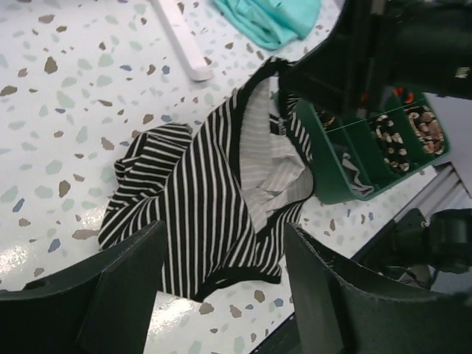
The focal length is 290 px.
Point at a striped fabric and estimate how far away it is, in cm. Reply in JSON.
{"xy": [225, 188], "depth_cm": 30.2}
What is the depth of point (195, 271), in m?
0.324
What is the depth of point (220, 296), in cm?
37.7
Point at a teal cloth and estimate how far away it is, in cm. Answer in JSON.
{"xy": [271, 22], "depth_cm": 50.9}
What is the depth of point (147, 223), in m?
0.291
